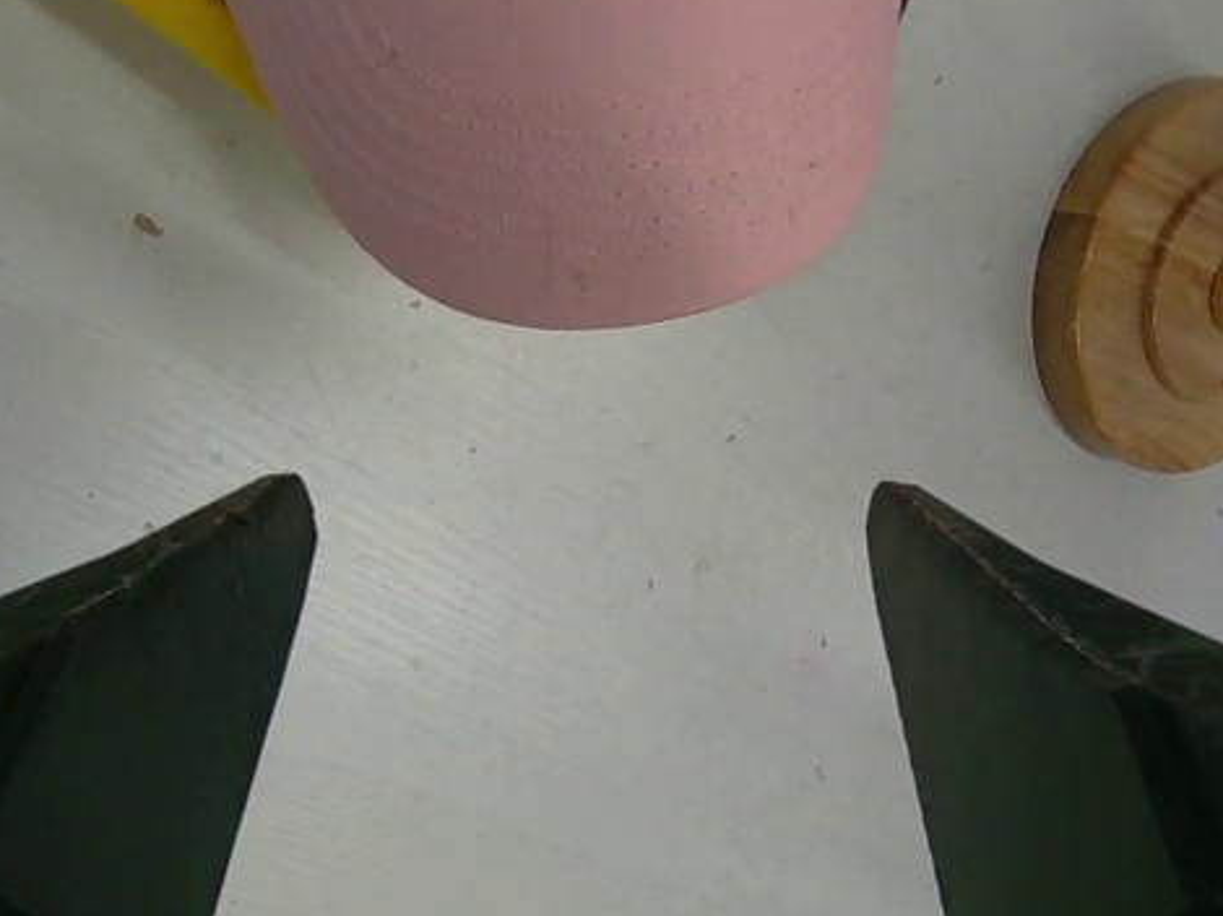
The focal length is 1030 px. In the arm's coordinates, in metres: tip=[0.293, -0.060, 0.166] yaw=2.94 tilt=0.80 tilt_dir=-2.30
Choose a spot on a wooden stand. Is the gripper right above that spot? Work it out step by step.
Wooden stand: at (1195, 287)
Where the gripper would land: (353, 343)
Error right in the image ≈ 0.302 m
Error up in the image ≈ 0.004 m
Image right, in the arm's axes = (cos(yaw), sin(yaw)) = (cos(2.94), sin(2.94)) = (-0.980, 0.200)
Image up, in the arm's axes = (-sin(yaw), cos(yaw)) = (-0.200, -0.980)
Move = error right × image right + error up × image up = 0.302 × (-0.980, 0.200) + 0.004 × (-0.200, -0.980) = (-0.297, 0.056) m
New position = tip + move = (0.293, -0.060) + (-0.297, 0.056) = (-0.004, -0.004) m
Length of the move = √((-0.297)² + 0.056²) = 0.302 m
Lined up (within 0.02 m)? 0.302 ≥ 0.02, so no
